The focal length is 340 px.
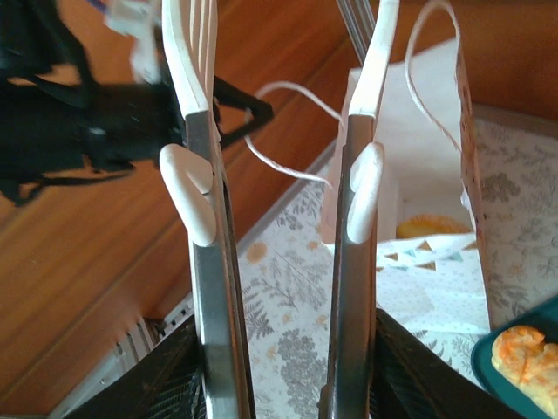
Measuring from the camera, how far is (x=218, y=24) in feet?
1.702

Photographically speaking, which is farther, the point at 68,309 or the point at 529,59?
the point at 68,309

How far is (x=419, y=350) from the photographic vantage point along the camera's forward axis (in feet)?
0.220

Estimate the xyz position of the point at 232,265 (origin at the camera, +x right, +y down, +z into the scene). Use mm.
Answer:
(-12, 13, 83)

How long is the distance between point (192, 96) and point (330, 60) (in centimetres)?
64.9

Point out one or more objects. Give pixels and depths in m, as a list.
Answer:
- bag [418,148]: 0.420 m
- pastry [523,350]: 0.347 m

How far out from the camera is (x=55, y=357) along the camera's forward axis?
0.642 meters

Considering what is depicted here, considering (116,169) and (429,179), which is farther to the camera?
(429,179)

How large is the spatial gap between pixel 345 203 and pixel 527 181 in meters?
0.521

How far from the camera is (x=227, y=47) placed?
544 mm

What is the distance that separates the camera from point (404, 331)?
76 millimetres

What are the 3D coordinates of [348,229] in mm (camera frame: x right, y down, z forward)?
(17, 4, 84)

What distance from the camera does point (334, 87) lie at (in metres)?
0.712

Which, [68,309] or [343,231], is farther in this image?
[68,309]

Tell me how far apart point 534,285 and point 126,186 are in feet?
1.952

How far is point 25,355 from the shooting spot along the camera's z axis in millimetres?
602

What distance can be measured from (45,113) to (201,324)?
192 millimetres

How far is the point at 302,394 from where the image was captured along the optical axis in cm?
47.9
